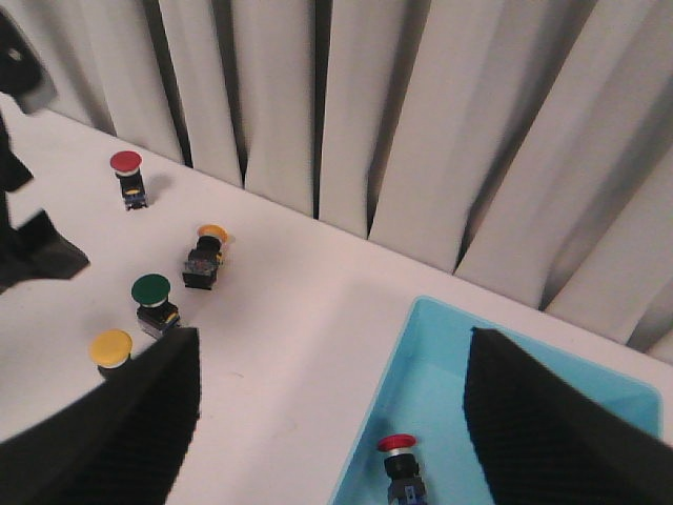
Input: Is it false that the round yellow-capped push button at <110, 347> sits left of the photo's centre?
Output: no
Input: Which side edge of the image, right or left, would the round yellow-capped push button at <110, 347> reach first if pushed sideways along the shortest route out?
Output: left
